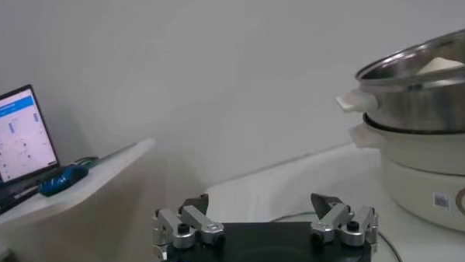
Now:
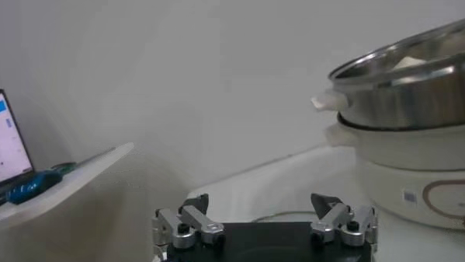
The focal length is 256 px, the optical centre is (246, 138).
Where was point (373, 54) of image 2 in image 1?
[402, 54]
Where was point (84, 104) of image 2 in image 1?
[106, 100]
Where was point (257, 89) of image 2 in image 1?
[277, 87]
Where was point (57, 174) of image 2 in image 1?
[84, 168]
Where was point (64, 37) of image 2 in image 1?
[88, 35]
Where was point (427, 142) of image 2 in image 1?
[462, 146]
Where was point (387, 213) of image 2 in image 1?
[413, 217]
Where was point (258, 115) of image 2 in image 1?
[277, 114]
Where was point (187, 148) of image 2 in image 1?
[205, 146]
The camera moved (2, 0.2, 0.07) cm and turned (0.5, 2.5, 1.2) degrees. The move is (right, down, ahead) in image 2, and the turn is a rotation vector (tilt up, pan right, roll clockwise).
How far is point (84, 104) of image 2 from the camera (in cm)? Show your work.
Same point in image 1: (106, 100)
Lens distortion: small
With the camera's turn undone = (106, 100) rotated by (-0.5, -2.5, -1.2) degrees = (91, 104)
Parallax in x = 91 - 84 = 7 px, too small to triangulate
Estimated depth ≈ 71.6 cm
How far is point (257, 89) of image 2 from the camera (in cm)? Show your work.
Same point in image 1: (277, 87)
Lens distortion: small
With the camera's turn undone = (277, 87) rotated by (-0.5, -2.5, -1.2) degrees = (265, 89)
Parallax in x = 265 - 257 = 8 px, too small to triangulate
Estimated depth ≈ 69.2 cm
